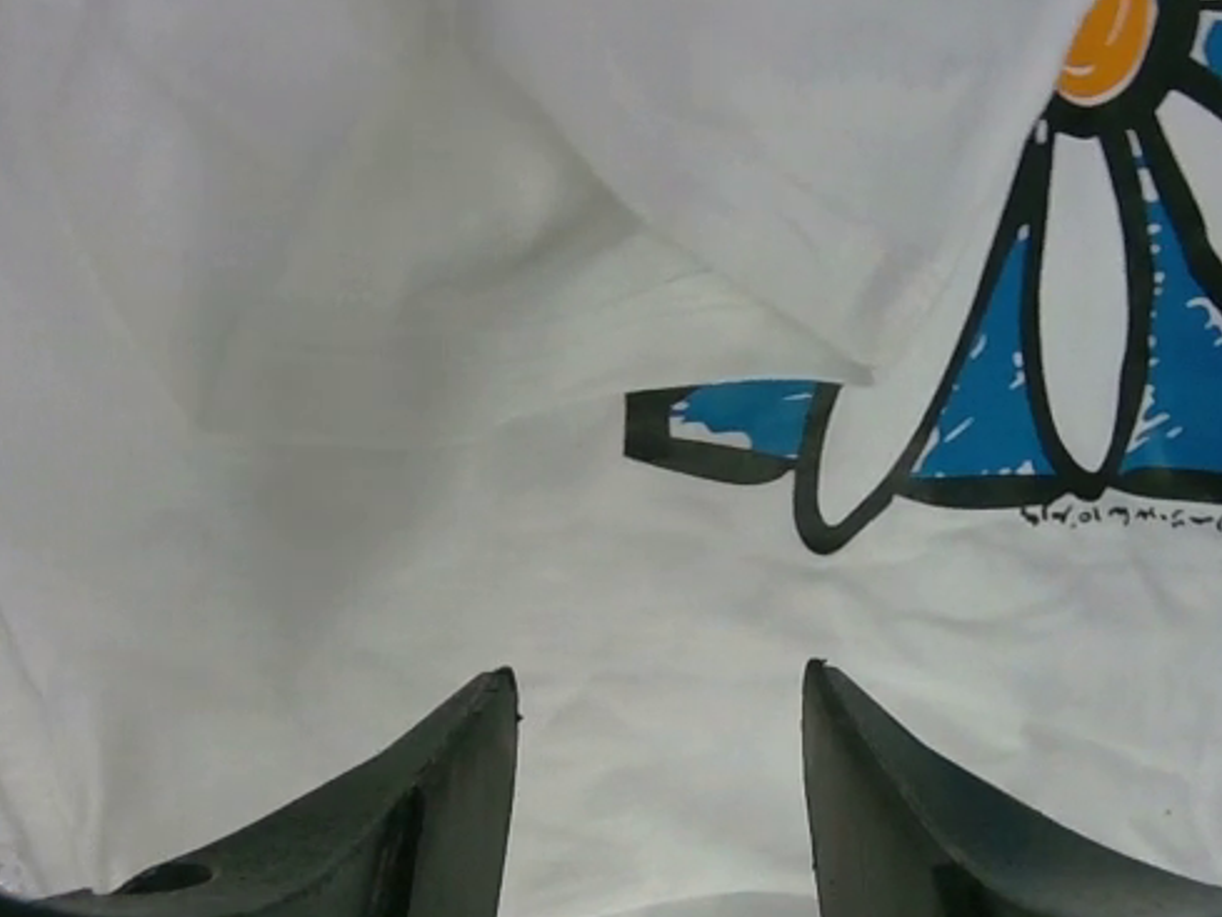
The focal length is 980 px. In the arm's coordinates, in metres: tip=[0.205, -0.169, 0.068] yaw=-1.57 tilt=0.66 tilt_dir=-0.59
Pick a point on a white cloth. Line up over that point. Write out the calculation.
White cloth: at (183, 625)
Spot straight below the gripper: (540, 573)
Error right in the picture ≈ -0.068 m
Error up in the picture ≈ -0.002 m
Picture right, in the arm's axes = (cos(yaw), sin(yaw)) = (cos(-1.57), sin(-1.57)) = (0.001, -1.000)
Picture up, in the arm's axes = (-sin(yaw), cos(yaw)) = (1.000, 0.001)
Move = error right · picture right + error up · picture up = -0.068 · (0.001, -1.000) + (-0.002) · (1.000, 0.001) = (-0.002, 0.068) m
Goal = tip + move = (0.205, -0.169) + (-0.002, 0.068) = (0.203, -0.101) m
Length of the move = √((-0.002)² + 0.068²) = 0.068 m
Lined up before moving (within 0.02 m)? 0.068 ≥ 0.02, so no
